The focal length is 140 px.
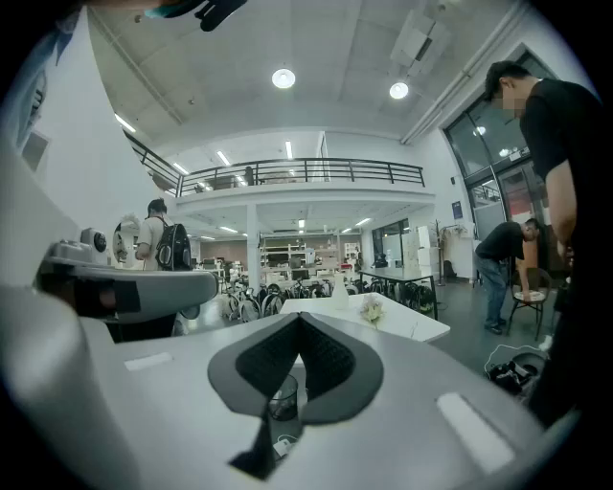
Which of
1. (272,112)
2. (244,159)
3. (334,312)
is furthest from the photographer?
(244,159)

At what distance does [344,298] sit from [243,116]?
5.162 m

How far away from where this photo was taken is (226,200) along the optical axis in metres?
3.338

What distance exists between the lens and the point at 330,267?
3.333m

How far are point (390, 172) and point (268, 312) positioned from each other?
4.640m

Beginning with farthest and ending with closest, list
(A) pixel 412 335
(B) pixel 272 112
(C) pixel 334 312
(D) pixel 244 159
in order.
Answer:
(D) pixel 244 159 > (B) pixel 272 112 > (C) pixel 334 312 > (A) pixel 412 335

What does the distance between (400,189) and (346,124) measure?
2.518 m

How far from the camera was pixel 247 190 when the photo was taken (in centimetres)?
327.3

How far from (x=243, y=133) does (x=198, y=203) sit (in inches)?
98.14

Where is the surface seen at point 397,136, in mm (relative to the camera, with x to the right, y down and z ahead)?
(3147, -3570, 3746)

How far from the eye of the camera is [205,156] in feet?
16.614

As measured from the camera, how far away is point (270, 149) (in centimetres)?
532.1

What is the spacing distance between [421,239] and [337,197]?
118.40 inches

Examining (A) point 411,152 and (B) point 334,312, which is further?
(A) point 411,152

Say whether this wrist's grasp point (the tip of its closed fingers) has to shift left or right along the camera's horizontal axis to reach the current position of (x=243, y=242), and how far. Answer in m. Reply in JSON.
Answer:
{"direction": "left", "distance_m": 2.669}

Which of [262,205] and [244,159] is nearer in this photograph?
[262,205]

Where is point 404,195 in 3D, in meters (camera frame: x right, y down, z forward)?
(2.754, -1.263, 3.393)

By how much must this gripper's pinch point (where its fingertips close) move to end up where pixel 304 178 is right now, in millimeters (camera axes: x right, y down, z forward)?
(15, -1748, 3575)

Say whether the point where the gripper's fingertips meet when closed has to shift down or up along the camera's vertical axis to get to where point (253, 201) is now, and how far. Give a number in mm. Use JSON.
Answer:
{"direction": "up", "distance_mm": 1031}

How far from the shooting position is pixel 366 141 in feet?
12.646

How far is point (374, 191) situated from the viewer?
11.108ft

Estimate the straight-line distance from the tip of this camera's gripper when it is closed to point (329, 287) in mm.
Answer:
2985

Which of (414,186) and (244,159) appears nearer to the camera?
(414,186)

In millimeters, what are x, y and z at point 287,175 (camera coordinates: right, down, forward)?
(-434, -1803, 3719)

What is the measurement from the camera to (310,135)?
4.665 metres

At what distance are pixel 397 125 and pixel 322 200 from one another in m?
3.826

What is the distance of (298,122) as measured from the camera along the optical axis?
11.525 ft
